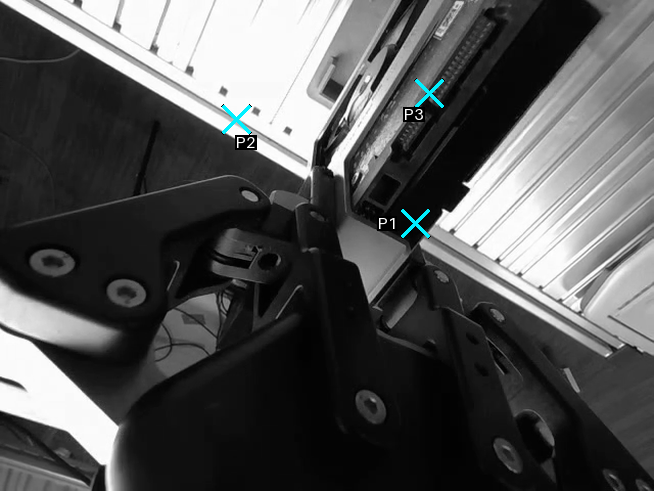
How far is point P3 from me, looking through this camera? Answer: It's 4.5 inches away.
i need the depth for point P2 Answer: Estimated at 17.9 inches.
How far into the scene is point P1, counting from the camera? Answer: 5.2 inches, roughly.
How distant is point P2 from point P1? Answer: Around 14.6 inches, point to point.
